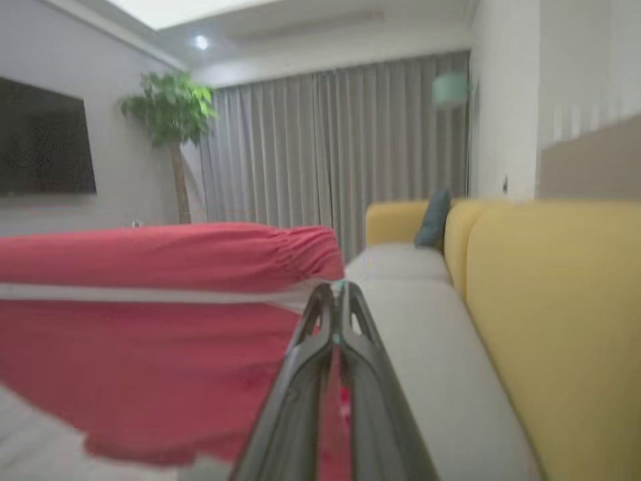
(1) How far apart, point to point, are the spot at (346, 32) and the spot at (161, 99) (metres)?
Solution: 1.919 m.
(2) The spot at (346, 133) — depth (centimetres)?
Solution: 363.3 cm.
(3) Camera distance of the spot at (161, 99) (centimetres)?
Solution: 306.8 cm.
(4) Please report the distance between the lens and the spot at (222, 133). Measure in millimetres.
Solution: 3992 mm.
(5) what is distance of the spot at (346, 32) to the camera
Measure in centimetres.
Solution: 346.8 cm.
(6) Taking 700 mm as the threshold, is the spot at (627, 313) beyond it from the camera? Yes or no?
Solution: No.
